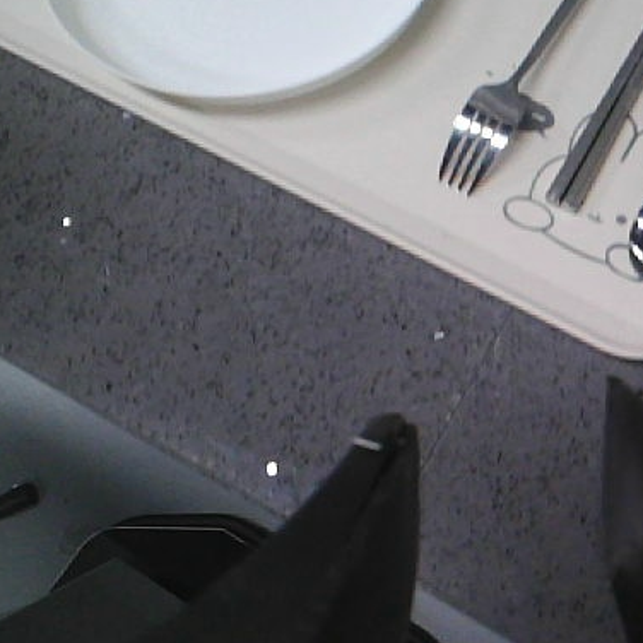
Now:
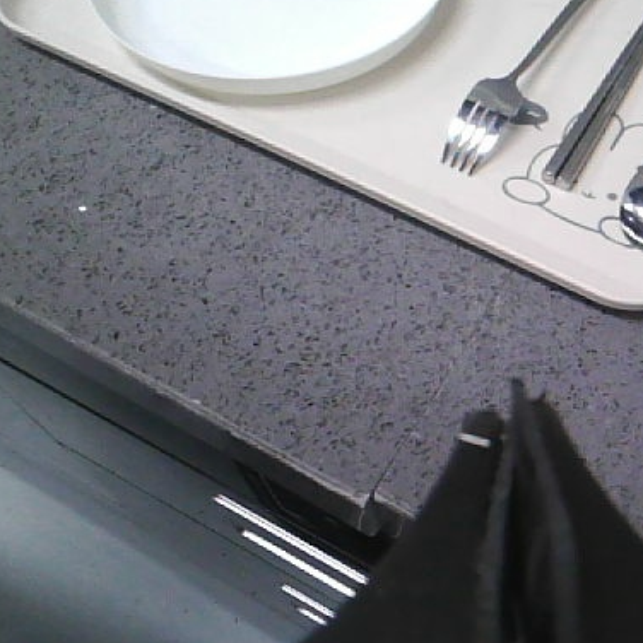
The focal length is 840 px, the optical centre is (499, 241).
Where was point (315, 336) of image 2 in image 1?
[309, 385]
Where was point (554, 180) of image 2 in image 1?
[559, 203]
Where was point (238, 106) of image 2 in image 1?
[218, 115]
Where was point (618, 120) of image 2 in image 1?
[631, 124]
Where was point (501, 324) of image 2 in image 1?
[501, 370]
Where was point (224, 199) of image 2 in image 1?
[209, 227]
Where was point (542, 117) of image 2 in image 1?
[548, 121]
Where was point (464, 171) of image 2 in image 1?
[463, 191]
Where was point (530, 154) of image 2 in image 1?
[535, 168]
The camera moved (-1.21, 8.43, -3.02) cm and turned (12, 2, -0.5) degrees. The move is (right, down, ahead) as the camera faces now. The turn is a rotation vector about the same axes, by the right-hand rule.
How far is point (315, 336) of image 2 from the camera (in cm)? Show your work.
Same point in image 1: (309, 385)
Lens distortion: small
Corrected for the turn = (309, 385) rotated by (-12, -2, 0.5) degrees = (263, 576)
Shift in y = 576 - 336 = 240 px
Pixels from centre = 576 - 241 = 335 px
Depth = (focal length * move down - pixels from centre * move ahead) / shift = (840 * 8.43 - 335 * (-3.02)) / 240 = (7081.2 - (-1011.7)) / 240 = 8092.9 / 240 = 33.7 cm
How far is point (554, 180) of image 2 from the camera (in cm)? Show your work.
Same point in image 1: (559, 203)
Lens distortion: small
Corrected for the turn = (559, 203) rotated by (-12, -2, 0.5) degrees = (530, 381)
Shift in y = 381 - 180 = 201 px
Pixels from centre = 381 - 241 = 140 px
Depth = (focal length * move down - pixels from centre * move ahead) / shift = (840 * 8.43 - 140 * (-3.02)) / 201 = (7081.2 - (-422.8)) / 201 = 7504 / 201 = 37.3 cm
